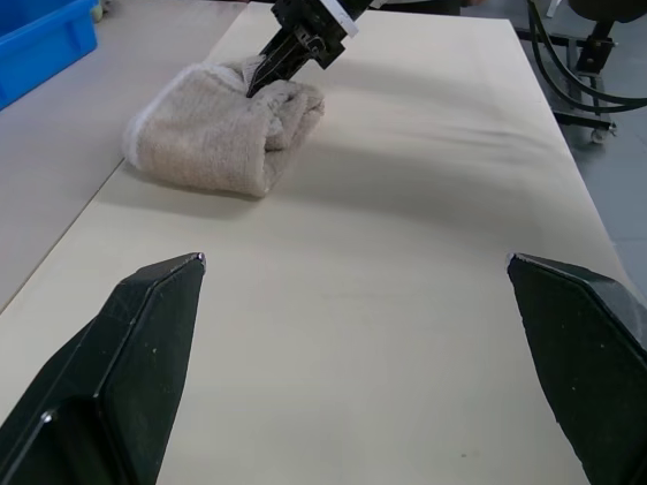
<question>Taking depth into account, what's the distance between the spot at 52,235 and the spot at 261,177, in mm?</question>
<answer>They're about 152 millimetres apart.</answer>
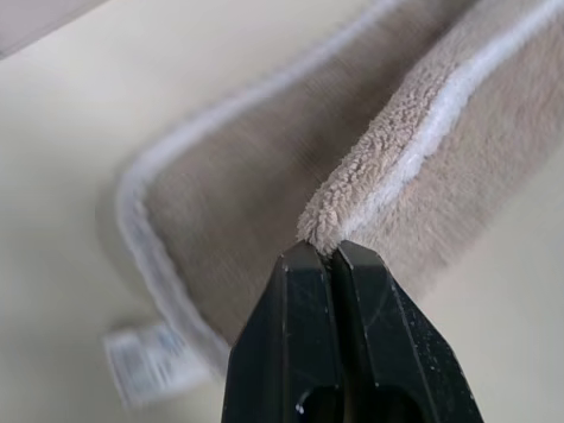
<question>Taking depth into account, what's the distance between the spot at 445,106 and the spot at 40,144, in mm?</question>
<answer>They're about 159 millimetres apart.</answer>
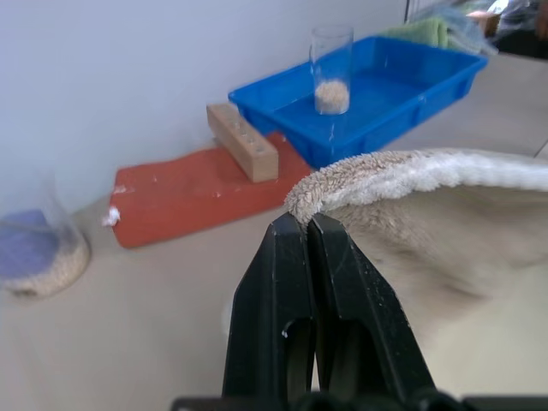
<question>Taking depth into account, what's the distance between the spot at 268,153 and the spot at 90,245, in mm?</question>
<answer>They're about 241 millimetres apart.</answer>
